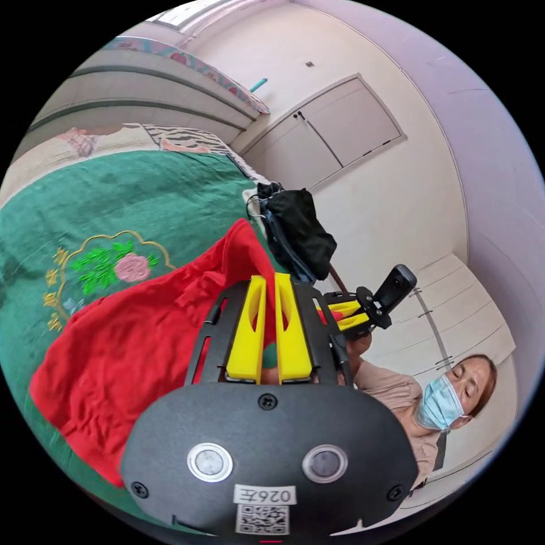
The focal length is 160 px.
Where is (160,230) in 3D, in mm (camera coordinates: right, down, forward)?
(-260, -99, 317)

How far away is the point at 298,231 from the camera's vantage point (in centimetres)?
63.7

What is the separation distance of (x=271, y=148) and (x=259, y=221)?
199.9 centimetres

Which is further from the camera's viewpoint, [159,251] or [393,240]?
[393,240]

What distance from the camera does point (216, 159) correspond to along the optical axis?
24.69 inches

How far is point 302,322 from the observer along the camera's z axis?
84 millimetres

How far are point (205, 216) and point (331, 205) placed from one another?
2.228 meters

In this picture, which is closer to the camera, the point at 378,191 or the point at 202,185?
the point at 202,185

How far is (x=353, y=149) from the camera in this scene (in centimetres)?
168.7

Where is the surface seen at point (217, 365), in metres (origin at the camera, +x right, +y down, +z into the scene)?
(-0.024, 0.040, 0.061)

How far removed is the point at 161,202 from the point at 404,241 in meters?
3.054

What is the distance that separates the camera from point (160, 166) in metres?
0.358

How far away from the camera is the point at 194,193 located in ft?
1.498

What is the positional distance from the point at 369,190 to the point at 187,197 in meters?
2.428

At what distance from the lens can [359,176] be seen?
187.1cm

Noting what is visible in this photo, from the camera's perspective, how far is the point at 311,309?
0.300 ft

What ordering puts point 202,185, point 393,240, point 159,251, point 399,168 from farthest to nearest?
point 393,240
point 399,168
point 202,185
point 159,251

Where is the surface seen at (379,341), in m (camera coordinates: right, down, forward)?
(1.765, 1.121, 2.174)

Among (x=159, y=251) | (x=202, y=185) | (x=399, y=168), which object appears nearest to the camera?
(x=159, y=251)

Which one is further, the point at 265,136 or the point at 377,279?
the point at 377,279

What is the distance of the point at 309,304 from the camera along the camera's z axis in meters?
0.095

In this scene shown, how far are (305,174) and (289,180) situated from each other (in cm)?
24.7

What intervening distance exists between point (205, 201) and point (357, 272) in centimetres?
277.3
